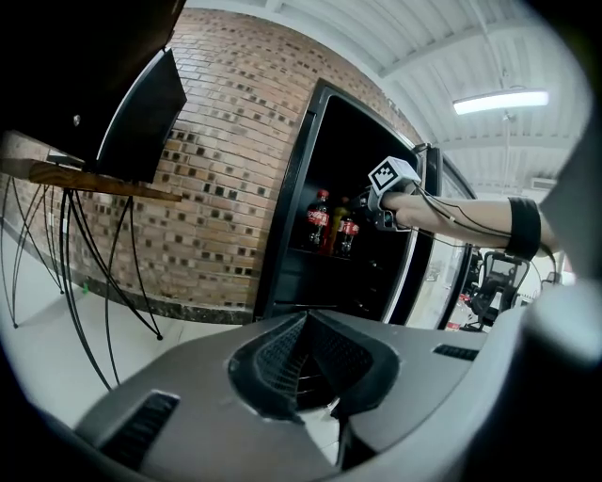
deeper object, the spot at 248,224 vs the spot at 344,346 = The spot at 248,224
the spot at 185,158 depth value = 57 cm
the spot at 204,179 depth (from camera) = 63 cm
range to the spot at 267,313 = 23 cm
nearer item, the spot at 227,303 vs the spot at 253,330 = The spot at 253,330
Euclidean the spot at 227,303–the spot at 185,158 = 88 cm
point-to-point distance the spot at 204,179–the spot at 267,313 = 76 cm
straight-line distance the spot at 253,330 to the spot at 344,346 = 6 cm
